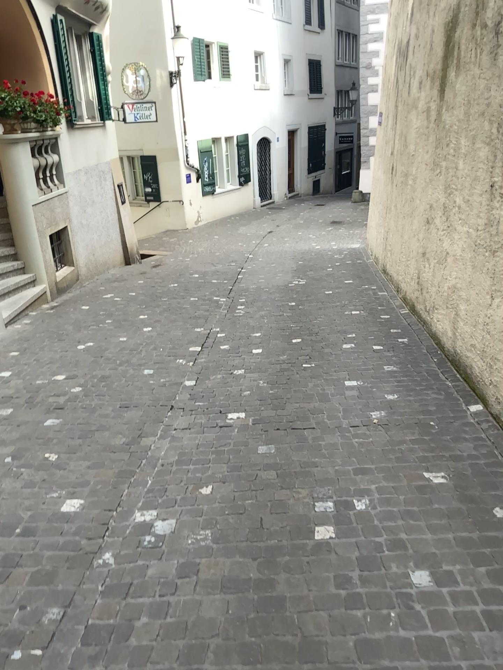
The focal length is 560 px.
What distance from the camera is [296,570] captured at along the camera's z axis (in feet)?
7.36

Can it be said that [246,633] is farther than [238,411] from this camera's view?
No

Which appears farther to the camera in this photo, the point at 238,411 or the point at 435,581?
the point at 238,411

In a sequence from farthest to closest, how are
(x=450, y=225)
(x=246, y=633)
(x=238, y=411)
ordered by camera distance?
(x=450, y=225)
(x=238, y=411)
(x=246, y=633)

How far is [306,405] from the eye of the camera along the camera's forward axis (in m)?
3.97

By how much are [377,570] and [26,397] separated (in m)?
3.20

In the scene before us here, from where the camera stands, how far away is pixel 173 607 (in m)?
2.10

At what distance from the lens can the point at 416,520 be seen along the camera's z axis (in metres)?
2.50

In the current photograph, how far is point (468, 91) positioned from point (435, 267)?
144cm

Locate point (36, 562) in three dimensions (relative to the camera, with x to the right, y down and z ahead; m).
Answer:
(-0.92, 1.01, 2.41)

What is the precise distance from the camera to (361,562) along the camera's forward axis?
7.39 ft

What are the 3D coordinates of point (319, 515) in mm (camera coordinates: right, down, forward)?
(322, 876, 2605)

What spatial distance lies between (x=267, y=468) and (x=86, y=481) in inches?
39.5

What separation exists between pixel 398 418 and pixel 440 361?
1300 millimetres

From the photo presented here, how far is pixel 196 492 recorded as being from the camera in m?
2.91

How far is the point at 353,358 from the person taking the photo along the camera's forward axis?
4898 millimetres

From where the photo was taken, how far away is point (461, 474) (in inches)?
114

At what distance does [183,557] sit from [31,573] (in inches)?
25.0

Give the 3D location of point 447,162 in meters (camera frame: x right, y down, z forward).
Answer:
(1.58, -1.32, 4.47)

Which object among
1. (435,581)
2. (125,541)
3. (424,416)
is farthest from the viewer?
(424,416)

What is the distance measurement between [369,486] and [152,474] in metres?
1.20

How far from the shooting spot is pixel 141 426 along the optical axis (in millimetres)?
3807
